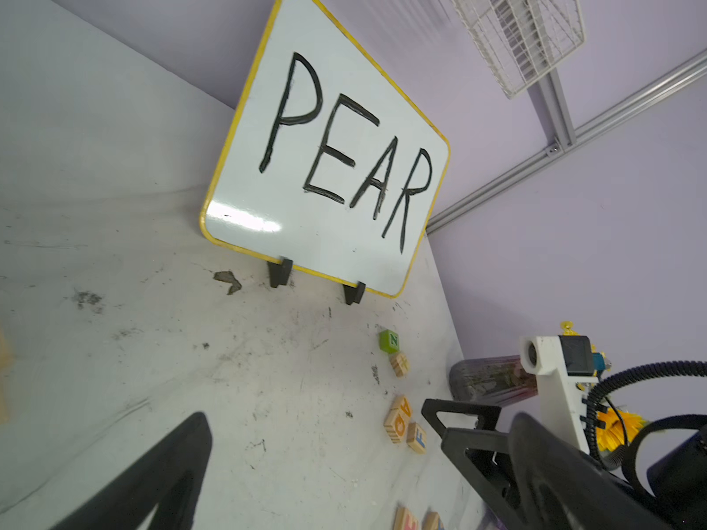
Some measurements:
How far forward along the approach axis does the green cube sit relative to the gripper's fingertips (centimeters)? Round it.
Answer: 32
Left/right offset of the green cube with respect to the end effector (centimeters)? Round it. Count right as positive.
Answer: 4
